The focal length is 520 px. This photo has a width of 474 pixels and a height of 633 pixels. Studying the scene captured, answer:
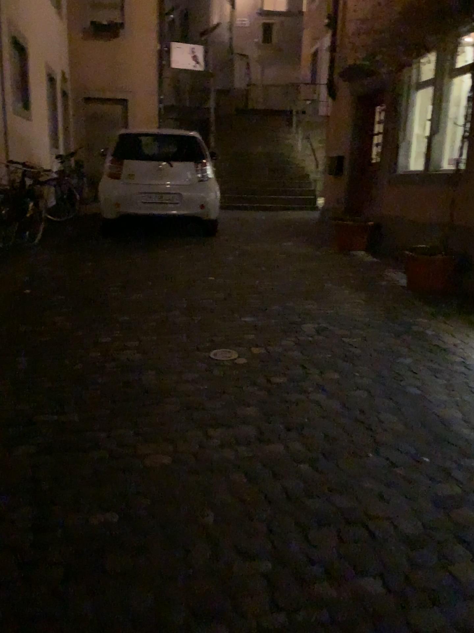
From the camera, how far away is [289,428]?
255 centimetres

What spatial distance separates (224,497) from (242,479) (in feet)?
0.43

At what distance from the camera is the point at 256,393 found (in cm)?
291

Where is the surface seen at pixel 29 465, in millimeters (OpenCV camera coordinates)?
(-879, 661, 2232)

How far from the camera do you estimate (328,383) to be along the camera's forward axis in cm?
302

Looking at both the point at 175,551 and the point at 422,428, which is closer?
the point at 175,551

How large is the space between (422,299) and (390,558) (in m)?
3.25

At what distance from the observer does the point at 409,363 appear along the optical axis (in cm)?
331

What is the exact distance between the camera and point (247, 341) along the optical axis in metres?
3.62

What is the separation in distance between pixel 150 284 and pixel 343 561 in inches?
141

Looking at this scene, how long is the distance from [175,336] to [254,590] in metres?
2.26

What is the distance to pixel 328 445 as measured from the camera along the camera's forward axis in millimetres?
2406

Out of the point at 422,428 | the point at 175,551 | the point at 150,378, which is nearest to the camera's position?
the point at 175,551

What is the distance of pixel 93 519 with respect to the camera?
193 centimetres

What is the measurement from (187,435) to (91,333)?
1.56m

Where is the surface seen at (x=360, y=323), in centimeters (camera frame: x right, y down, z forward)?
(94, 11, 398)

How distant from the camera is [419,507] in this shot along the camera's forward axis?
1996 mm

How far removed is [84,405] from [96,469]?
0.61 metres

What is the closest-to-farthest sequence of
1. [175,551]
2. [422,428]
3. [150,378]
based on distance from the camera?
1. [175,551]
2. [422,428]
3. [150,378]

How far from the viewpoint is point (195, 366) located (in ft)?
10.7

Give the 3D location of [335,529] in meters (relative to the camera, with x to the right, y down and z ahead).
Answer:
(0.36, 0.79, 1.89)

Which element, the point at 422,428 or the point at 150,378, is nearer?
the point at 422,428
